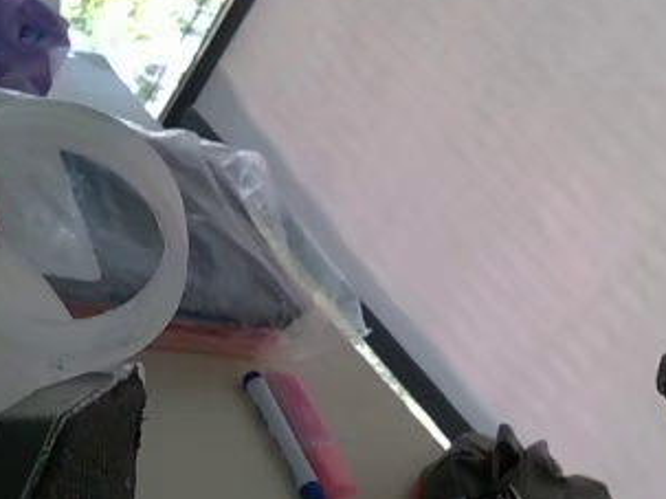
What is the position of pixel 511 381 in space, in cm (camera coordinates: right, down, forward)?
(18.0, 13.5, 87.8)

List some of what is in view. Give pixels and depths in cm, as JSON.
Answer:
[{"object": "blue-and-pink marker pen", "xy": [297, 442], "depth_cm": 55.7}]

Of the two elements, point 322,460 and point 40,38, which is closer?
point 322,460

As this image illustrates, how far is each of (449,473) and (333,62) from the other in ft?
1.907

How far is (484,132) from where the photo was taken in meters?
0.899

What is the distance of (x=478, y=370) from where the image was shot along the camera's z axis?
901 mm

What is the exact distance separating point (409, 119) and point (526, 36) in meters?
0.148

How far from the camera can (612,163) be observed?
822 mm

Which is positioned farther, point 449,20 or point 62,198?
point 449,20

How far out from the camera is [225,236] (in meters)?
0.597

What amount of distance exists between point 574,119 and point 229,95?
18.25 inches

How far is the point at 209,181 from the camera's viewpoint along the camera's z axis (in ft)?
2.044

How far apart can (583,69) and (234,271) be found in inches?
17.11

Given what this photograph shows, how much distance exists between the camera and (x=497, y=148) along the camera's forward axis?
88.9 centimetres

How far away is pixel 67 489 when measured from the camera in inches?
2.84

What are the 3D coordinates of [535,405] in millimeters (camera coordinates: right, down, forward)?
(201, 157, 862)

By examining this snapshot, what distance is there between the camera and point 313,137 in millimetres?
1038

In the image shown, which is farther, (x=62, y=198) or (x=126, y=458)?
(x=62, y=198)
